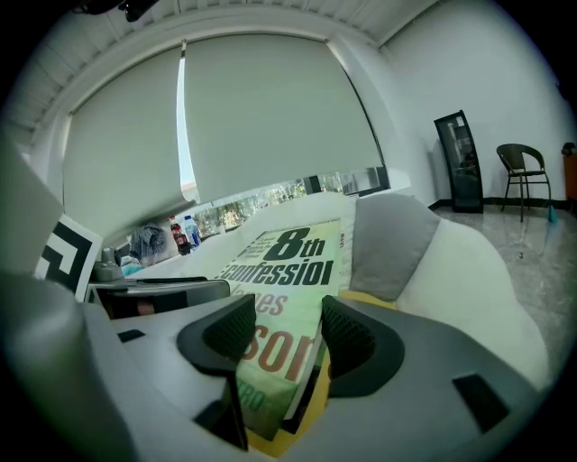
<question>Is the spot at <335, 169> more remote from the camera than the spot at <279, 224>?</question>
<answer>Yes</answer>
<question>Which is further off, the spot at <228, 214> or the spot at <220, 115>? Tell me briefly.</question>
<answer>The spot at <228, 214>, I'd say.</answer>
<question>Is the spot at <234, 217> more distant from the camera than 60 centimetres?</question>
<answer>Yes</answer>
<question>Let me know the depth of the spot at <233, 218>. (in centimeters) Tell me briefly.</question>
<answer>Maybe 109.4 centimetres.</answer>
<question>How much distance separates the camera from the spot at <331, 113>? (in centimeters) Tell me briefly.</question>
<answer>About 97.1 centimetres.</answer>
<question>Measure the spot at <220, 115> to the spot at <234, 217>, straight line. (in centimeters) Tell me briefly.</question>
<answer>Just about 79.2 centimetres.</answer>
